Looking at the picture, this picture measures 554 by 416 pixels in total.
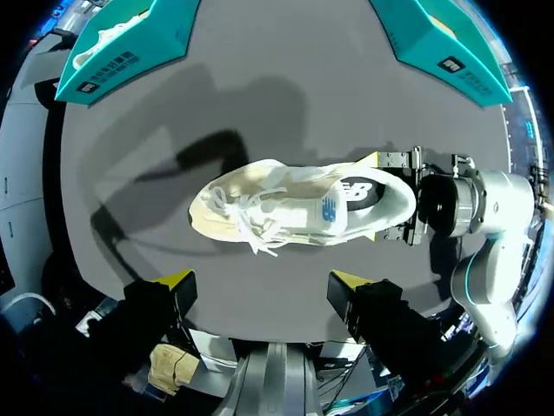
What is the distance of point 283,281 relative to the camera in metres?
0.309

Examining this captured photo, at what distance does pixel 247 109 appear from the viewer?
252mm

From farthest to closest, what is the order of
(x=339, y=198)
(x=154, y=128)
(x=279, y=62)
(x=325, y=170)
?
(x=154, y=128)
(x=279, y=62)
(x=325, y=170)
(x=339, y=198)

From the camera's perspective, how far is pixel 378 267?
11.64 inches

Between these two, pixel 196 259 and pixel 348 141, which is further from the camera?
pixel 196 259

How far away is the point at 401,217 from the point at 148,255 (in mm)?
447

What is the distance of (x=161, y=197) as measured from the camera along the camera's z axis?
0.289 metres

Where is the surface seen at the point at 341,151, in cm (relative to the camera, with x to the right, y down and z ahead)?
(9.8, -8.5, 25.9)

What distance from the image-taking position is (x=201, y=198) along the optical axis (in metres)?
0.233

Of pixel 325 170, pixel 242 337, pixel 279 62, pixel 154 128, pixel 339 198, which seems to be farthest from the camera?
pixel 242 337

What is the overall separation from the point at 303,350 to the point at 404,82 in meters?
0.931

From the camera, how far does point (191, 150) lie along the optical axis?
0.269 meters

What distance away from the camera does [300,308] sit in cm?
32.1

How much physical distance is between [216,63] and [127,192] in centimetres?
30.8

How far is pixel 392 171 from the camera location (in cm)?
25.3

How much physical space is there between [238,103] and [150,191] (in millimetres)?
228

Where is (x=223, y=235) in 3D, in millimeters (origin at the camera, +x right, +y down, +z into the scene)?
(-71, 37, 237)

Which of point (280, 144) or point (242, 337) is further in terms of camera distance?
point (242, 337)

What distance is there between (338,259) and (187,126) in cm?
34.2

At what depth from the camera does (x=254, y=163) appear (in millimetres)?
264

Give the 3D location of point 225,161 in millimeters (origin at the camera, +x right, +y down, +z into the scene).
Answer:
(-79, -72, 271)

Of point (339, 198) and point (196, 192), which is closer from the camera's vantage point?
point (339, 198)

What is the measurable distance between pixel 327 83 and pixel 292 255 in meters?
0.288
